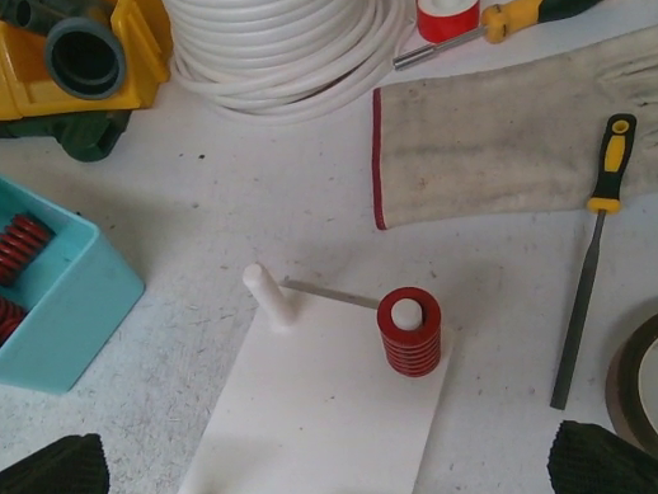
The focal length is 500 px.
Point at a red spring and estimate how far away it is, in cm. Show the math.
Location: (409, 333)
Edge pixels: (380, 332), (440, 332)
Apparent size = 440 - 380 = 60 px
Physical size ≈ 2.7 cm
Depth = focal length × physical size / apparent size = 500 × 2.7 / 60 = 22.5 cm
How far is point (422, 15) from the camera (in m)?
0.392
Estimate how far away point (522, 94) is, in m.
0.341
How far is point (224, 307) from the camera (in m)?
0.333
